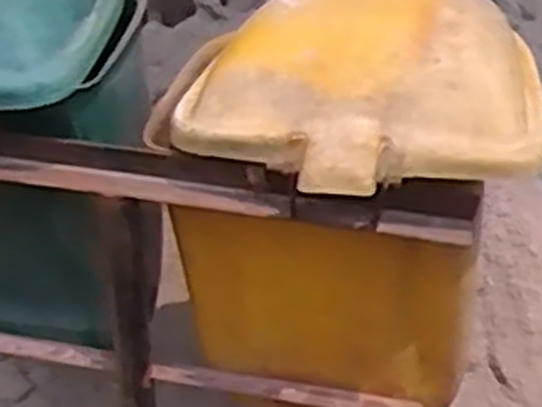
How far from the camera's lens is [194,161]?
0.887m

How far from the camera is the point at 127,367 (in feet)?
3.606

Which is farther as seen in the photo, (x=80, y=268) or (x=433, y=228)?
(x=80, y=268)

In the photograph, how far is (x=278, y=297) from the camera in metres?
1.021

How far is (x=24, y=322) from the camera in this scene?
1124 mm

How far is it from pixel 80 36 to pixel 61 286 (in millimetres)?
314

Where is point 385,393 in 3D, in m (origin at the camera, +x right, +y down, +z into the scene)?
(0.137, 0.227, 1.082)

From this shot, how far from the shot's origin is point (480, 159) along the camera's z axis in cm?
85.2

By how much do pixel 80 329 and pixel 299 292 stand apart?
27.8cm

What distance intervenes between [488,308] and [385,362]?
49.4cm

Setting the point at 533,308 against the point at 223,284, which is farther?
the point at 533,308

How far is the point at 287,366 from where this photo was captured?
3.538 feet

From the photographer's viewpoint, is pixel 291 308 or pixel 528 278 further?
pixel 528 278

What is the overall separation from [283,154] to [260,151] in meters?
0.024

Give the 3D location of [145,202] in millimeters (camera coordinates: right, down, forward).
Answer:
(-128, -1, 923)

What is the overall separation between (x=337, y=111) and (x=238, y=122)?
0.093 metres

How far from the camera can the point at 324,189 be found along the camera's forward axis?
2.712 feet

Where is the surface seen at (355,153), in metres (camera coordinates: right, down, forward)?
(0.076, -0.045, 0.839)

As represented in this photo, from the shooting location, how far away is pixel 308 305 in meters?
1.027

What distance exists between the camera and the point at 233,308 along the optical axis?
103.1 cm

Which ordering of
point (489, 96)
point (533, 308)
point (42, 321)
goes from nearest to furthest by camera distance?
point (489, 96) < point (42, 321) < point (533, 308)

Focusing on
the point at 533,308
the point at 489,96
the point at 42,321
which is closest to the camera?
the point at 489,96

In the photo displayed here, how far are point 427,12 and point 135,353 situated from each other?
1.666ft
